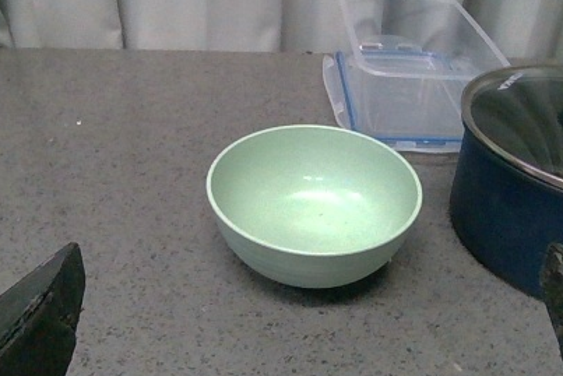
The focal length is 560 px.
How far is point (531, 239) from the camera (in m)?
0.336
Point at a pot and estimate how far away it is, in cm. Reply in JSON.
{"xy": [521, 203], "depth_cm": 33.1}
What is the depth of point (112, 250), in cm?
38.8
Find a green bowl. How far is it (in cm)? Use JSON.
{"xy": [316, 203], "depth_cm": 41.7}
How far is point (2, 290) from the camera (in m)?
0.356
